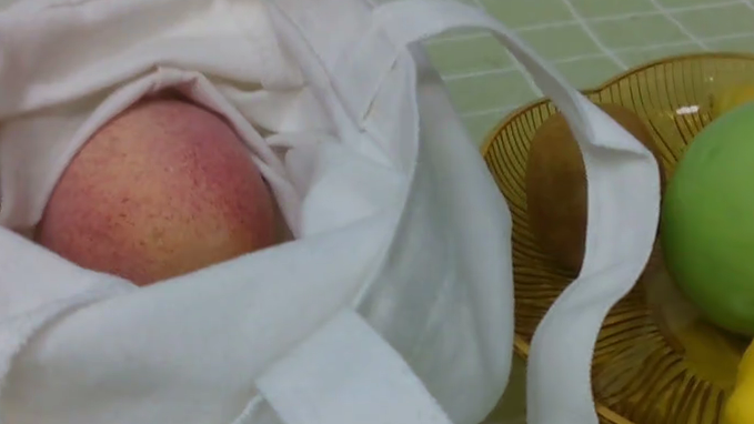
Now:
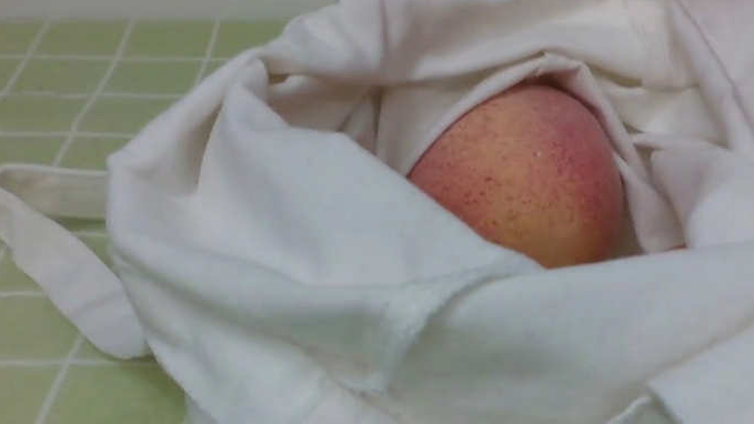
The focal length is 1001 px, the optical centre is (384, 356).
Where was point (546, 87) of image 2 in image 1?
[171, 100]
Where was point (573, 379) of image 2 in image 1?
[185, 391]
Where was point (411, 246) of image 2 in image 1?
out of view
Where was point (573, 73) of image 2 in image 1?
[192, 84]
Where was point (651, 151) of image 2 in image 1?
[285, 150]
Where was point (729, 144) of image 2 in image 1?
[338, 135]
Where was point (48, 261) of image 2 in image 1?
out of view
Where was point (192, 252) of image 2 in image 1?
out of view
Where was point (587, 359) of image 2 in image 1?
[194, 369]
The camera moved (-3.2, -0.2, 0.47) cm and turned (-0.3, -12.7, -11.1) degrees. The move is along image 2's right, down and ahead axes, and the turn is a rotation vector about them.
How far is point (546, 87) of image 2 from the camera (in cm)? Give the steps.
Match in image 1: (171, 100)
Lens distortion: small
Without the rotation = (171, 100) rotated by (0.3, 12.7, 11.1) degrees = (447, 84)
Parallax in x = 447 - 546 = -99 px
Pixels from centre = 447 - 384 = 63 px
Depth = (focal length × move right - pixels from centre × move ahead) / parallax = (1001 × (-3.2) - 63 × 0.47) / (-99) = (-3203.2 - 29.61) / (-99) = -3232.81 / (-99) = 32.7 cm
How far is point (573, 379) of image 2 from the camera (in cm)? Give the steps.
Match in image 1: (185, 391)
Lens distortion: small
Without the rotation = (185, 391) rotated by (0.3, 12.7, 11.1) degrees = (406, 368)
Parallax in x = 406 - 573 = -167 px
Pixels from centre = 406 - 384 = 22 px
Depth = (focal length × move right - pixels from centre × move ahead) / parallax = (1001 × (-3.2) - 22 × 0.47) / (-167) = (-3203.2 - 10.34) / (-167) = -3213.54 / (-167) = 19.2 cm
